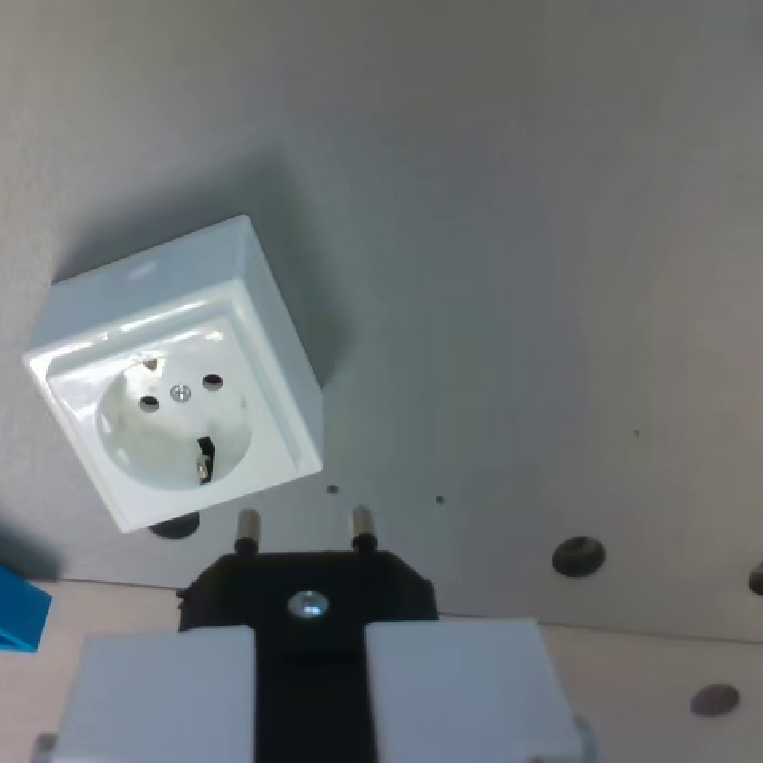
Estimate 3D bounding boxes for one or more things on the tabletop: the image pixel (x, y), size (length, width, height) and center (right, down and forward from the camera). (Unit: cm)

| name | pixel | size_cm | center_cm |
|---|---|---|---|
| white power socket | [178, 374] | [6.1, 6.0, 5.1] | [-5.4, -0.5, 26.5] |

